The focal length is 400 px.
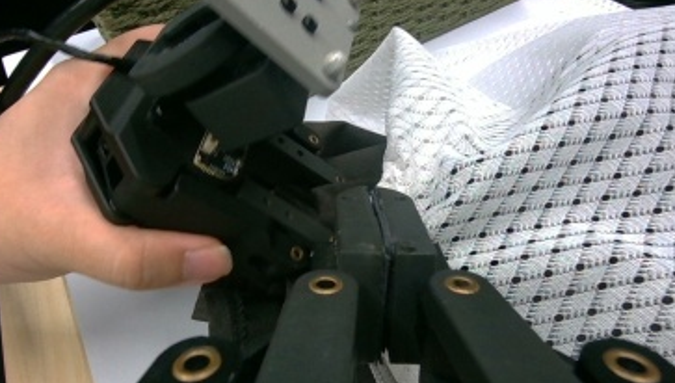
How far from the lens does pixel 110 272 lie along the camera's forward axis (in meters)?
0.12

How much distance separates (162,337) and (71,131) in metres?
0.13

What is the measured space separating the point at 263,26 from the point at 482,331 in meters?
0.07

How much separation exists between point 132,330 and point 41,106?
13.6 cm

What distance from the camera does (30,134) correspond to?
13.2 centimetres

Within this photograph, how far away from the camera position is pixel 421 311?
0.259 feet

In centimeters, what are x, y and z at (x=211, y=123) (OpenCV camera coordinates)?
(-3.6, -1.9, 11.5)

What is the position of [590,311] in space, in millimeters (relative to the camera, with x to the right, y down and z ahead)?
(102, 48, 161)

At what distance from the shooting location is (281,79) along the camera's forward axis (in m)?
0.11

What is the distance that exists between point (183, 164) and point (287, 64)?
0.162 ft

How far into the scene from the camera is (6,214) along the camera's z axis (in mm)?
128

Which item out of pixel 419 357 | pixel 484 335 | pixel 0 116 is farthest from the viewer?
pixel 0 116

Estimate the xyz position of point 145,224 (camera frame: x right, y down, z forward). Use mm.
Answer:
(-61, 10, 128)

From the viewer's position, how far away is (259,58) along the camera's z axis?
10.4 cm

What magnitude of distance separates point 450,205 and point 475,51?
227mm

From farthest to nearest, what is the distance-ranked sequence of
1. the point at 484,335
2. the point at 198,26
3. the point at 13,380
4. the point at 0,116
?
the point at 13,380
the point at 0,116
the point at 198,26
the point at 484,335

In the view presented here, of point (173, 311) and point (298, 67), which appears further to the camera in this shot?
point (173, 311)

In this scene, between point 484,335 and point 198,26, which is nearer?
point 484,335

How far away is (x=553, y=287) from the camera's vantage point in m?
0.17

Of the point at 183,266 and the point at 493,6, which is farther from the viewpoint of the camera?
the point at 493,6

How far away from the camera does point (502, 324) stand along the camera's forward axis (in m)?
0.06

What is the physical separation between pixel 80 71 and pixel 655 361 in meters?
0.17

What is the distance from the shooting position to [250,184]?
14.1cm
